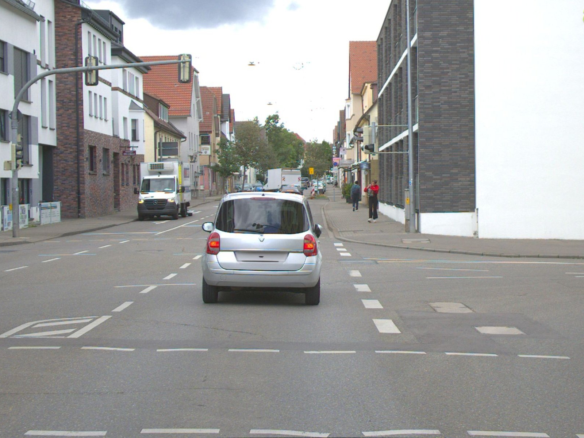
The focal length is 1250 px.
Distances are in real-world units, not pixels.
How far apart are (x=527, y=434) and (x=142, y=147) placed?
2790 inches

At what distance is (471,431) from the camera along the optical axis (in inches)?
325

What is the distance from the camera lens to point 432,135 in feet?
129

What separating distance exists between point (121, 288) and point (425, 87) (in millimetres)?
24400

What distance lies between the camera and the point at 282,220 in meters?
16.8

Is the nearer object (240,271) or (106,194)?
(240,271)

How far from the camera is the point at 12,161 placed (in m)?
50.1

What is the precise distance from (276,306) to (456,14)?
23431mm

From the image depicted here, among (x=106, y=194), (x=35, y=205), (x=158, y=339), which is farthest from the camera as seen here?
(x=106, y=194)

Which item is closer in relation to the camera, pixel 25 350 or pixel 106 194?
pixel 25 350

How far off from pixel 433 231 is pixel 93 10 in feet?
92.2

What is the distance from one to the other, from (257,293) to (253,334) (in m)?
3.26

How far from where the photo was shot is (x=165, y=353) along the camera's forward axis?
484 inches

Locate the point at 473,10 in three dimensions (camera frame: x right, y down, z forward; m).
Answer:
(5.68, -6.49, 39.10)

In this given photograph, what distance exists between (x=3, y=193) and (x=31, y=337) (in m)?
36.7

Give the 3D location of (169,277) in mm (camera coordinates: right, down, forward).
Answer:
(-2255, 1062, 23028)

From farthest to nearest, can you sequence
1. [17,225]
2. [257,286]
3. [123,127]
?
[123,127] > [17,225] > [257,286]

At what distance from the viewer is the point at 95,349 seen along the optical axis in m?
12.4

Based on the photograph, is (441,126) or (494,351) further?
(441,126)

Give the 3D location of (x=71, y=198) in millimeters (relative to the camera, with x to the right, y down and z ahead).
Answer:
(-10803, -997, 61384)

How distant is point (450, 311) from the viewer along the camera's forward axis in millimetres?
17099

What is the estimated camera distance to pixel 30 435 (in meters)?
8.03

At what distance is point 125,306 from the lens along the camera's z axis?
17.3 metres
